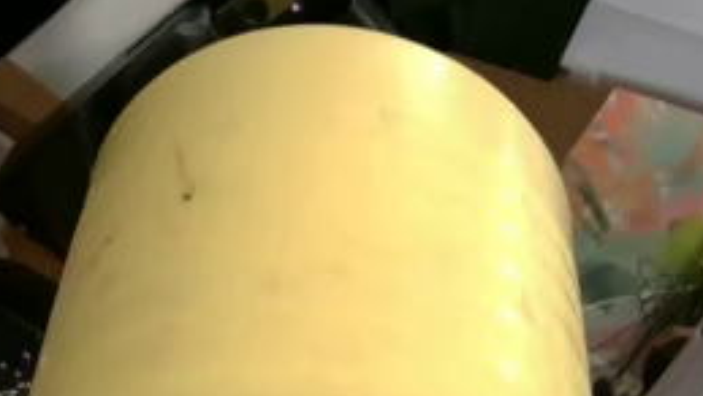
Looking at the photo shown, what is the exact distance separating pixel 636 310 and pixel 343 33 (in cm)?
256.4

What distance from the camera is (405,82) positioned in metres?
0.104

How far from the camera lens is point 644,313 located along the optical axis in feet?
8.254

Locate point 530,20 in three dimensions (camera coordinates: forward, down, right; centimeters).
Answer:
(27.8, -5.5, 5.5)

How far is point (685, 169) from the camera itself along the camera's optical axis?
240.4 centimetres

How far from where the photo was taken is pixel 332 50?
0.105 meters

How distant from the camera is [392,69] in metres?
0.105

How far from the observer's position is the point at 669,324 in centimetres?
251.2

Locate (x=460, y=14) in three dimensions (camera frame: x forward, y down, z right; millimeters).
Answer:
(263, -54, 32)

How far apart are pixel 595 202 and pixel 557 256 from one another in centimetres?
244.6

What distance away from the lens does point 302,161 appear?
0.309 feet

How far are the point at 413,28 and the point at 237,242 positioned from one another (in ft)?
0.612

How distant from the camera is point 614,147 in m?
2.417

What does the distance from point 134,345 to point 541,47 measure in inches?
9.00

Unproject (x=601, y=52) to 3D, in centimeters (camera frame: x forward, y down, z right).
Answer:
(29.9, -4.9, 8.3)

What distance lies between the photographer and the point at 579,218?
248.6 centimetres
